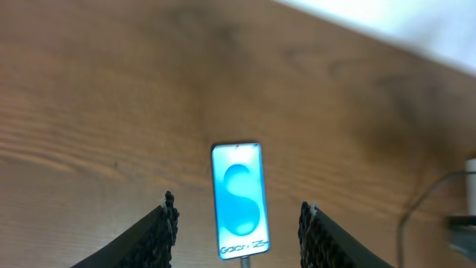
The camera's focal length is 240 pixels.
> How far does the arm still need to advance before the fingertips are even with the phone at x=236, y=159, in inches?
9.2 in.
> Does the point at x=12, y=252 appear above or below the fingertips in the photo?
Below.
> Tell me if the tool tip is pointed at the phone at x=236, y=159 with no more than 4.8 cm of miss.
No.
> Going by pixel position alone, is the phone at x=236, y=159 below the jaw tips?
No.
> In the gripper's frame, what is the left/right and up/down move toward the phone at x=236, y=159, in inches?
0.2 in left, 4.7 in down.
